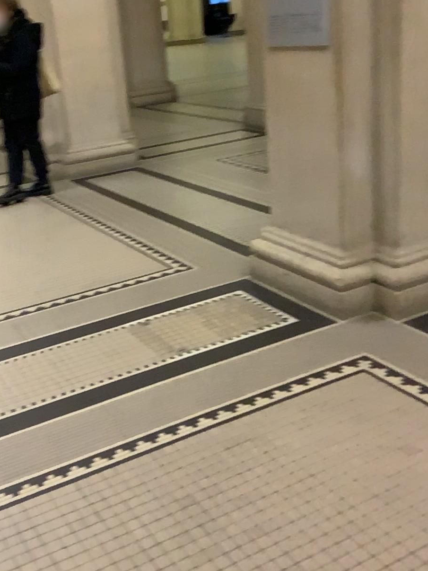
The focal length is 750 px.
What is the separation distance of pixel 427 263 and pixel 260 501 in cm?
158

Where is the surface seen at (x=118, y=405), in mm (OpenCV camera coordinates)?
(-352, 443, 2799)

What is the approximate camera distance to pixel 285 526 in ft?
6.99

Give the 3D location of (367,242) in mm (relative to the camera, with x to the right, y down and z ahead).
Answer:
(696, -199, 3457)

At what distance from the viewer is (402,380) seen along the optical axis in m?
2.84

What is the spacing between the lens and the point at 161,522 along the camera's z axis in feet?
7.11

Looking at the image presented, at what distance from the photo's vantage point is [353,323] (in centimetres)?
333

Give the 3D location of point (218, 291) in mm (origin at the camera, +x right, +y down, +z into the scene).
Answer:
(21, 31, 3789)

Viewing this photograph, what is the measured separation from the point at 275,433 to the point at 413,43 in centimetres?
170

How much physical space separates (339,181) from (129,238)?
1.71 m

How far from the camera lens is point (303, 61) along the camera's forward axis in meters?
3.31

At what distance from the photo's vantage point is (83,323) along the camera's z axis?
3.53m

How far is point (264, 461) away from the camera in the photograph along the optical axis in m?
2.42

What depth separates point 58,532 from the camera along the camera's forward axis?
2.15 metres

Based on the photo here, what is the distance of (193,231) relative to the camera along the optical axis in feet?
15.5
